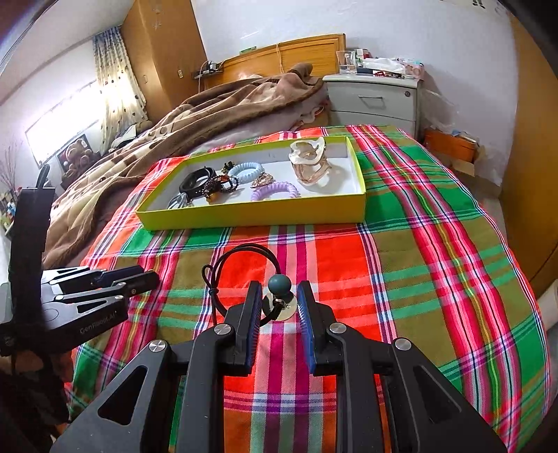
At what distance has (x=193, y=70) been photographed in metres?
1.516

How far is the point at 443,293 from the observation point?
12.5cm

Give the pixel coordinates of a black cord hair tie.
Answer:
[240, 254]

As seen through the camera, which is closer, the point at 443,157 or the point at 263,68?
the point at 443,157

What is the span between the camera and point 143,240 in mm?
250

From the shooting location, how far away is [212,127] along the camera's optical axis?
0.606 meters

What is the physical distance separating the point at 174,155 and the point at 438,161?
634 mm

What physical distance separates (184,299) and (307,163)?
0.600 ft

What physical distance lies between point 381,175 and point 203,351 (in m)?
0.266

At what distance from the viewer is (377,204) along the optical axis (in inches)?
8.18

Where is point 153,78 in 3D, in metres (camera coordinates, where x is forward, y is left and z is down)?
(1.394, 1.187, -1.499)

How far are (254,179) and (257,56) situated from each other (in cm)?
154.5

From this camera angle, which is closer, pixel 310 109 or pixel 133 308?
pixel 133 308

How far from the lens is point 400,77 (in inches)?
23.50

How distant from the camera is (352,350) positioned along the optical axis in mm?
63

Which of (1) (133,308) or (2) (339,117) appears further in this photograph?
(2) (339,117)

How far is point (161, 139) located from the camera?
793 mm

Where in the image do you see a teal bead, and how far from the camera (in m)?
(279, 282), 0.115 m

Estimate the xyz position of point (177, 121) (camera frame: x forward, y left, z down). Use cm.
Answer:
(95.2, 53.7, -60.8)
